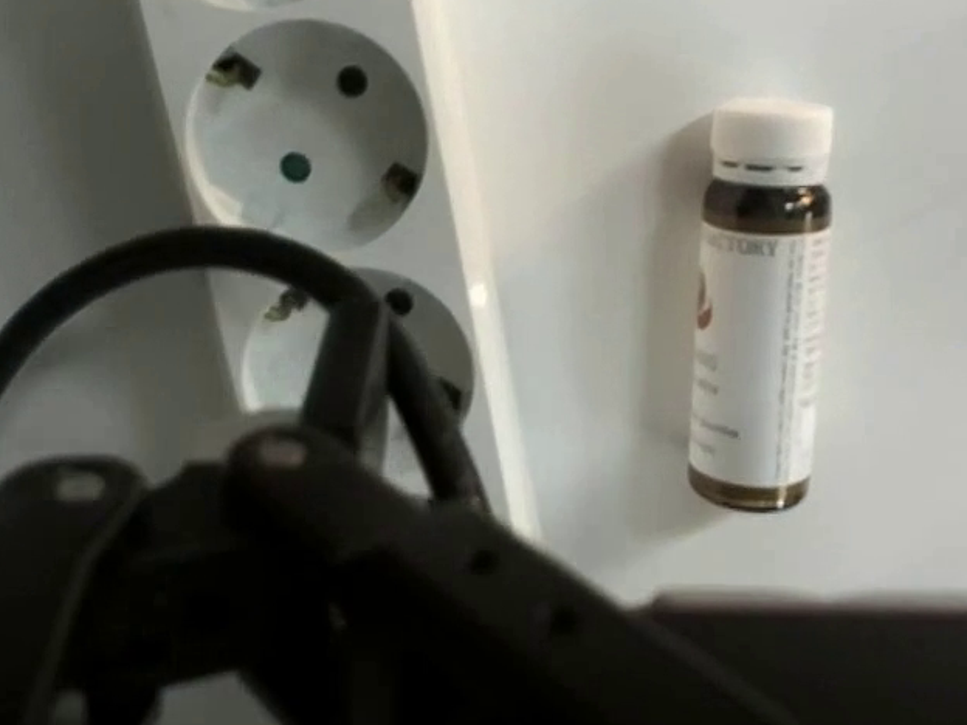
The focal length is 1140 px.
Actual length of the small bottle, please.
It comes to about 8.0 centimeters.
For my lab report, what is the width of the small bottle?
It measures about 2.4 centimeters.
